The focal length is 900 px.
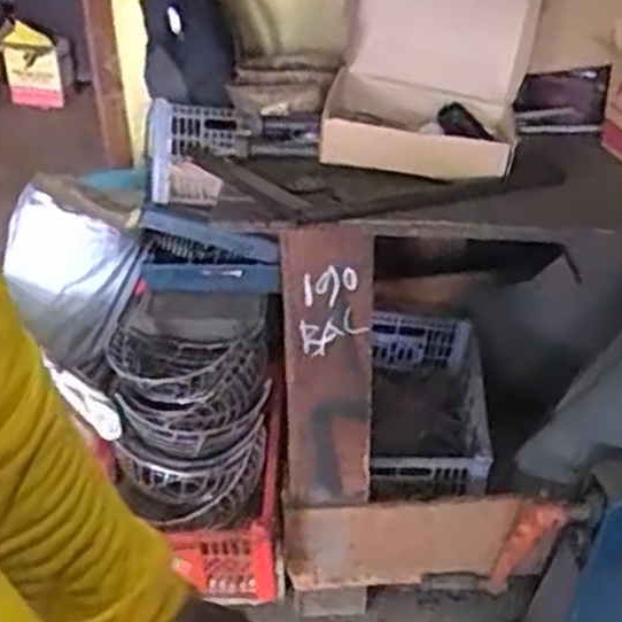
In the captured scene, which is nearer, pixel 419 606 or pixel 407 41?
pixel 407 41

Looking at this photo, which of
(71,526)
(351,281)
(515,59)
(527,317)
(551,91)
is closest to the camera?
(71,526)

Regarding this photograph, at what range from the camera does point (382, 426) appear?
172.1 cm

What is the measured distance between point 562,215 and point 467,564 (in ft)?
2.02

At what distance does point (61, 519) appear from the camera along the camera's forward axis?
45.4 cm

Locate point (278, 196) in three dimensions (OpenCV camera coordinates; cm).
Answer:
(-4.1, -14.6, 117.3)

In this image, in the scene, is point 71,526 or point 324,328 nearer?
point 71,526

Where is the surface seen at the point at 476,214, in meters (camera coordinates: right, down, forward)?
(0.214, -0.124, 1.150)

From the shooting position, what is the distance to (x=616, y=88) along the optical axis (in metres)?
1.35

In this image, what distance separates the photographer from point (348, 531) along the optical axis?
55.75 inches

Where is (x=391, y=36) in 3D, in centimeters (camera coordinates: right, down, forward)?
(12.5, -41.8, 138.6)

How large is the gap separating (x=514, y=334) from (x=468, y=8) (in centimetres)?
83.3

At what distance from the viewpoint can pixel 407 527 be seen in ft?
4.67

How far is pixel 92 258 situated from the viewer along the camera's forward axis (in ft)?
5.55

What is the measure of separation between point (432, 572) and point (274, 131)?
2.506 feet

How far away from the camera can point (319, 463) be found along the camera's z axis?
4.523 feet

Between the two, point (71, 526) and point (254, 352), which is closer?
point (71, 526)

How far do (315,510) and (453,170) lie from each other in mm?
563

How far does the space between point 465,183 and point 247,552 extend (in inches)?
24.42

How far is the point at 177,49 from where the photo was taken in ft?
6.00

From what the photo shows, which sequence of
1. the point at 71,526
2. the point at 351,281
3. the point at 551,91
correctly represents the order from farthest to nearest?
1. the point at 551,91
2. the point at 351,281
3. the point at 71,526

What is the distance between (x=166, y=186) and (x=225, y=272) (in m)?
0.20

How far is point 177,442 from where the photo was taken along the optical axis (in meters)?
1.46
